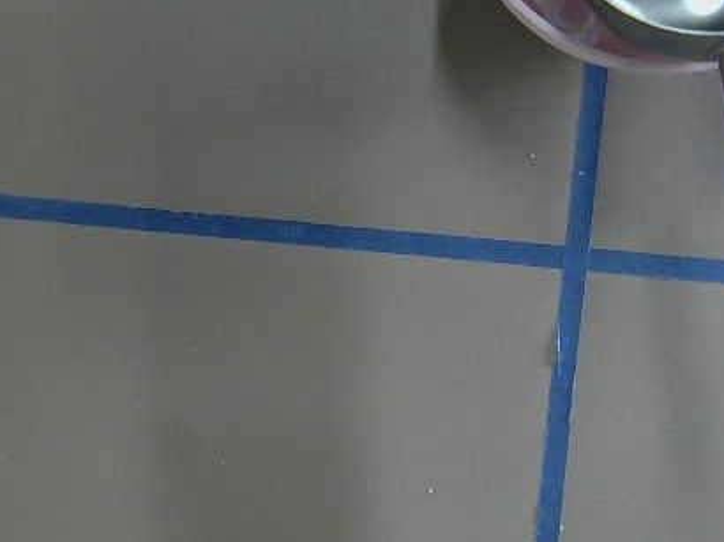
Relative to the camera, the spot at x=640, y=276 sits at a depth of thirteen inches.
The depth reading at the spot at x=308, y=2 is fourteen inches.
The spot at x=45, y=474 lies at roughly fourteen inches from the camera.
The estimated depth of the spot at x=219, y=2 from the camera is fourteen inches.
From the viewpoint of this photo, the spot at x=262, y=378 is fourteen inches away.
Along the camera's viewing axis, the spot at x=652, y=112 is thirteen inches out.
